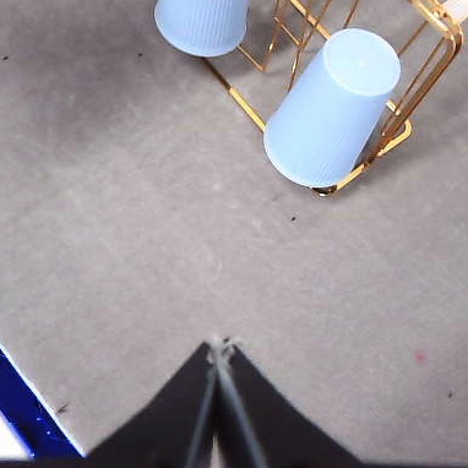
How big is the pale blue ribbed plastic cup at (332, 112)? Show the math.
True size: about 12.4 cm
Endpoints: (288, 176), (384, 40)
Size in the image = sqrt((384 - 288)^2 + (176 - 40)^2) = 166 px
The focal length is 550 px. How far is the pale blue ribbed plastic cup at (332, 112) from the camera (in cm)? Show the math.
Distance = focal length * true size / size in the image = 550 * 12.4 / 166 = 41.1 cm
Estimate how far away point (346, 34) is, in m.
0.38
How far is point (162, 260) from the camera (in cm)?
46.2
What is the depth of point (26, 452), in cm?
40.6
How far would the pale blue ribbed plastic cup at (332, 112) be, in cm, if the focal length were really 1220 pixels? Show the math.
Distance = focal length * true size / size in the image = 1220 * 12.4 / 166 = 91.1 cm
